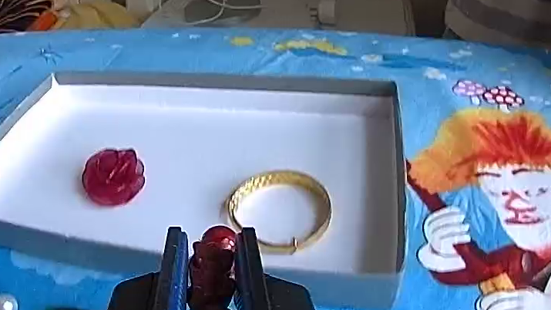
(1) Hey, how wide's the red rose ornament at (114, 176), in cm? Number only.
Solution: 4.6
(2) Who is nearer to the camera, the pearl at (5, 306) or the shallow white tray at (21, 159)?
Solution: pearl
